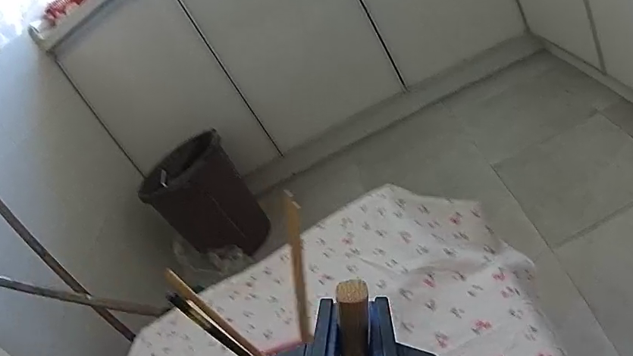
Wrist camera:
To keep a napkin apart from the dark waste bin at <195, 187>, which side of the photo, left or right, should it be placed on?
right
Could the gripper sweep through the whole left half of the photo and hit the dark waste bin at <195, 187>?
yes
